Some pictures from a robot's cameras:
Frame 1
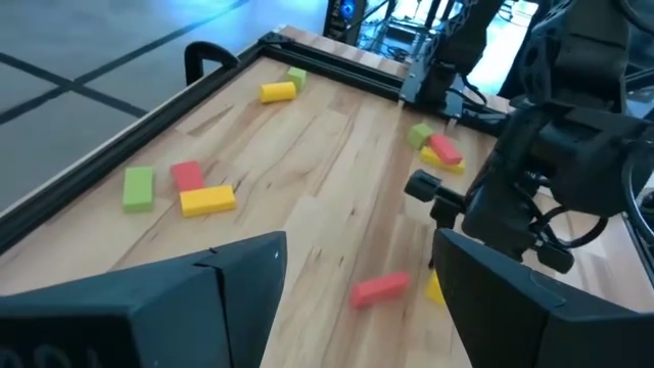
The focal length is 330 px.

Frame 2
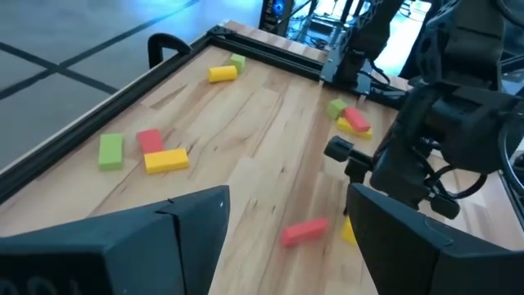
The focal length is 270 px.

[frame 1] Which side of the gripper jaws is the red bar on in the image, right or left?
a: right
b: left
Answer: b: left
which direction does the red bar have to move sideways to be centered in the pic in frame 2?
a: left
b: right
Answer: b: right
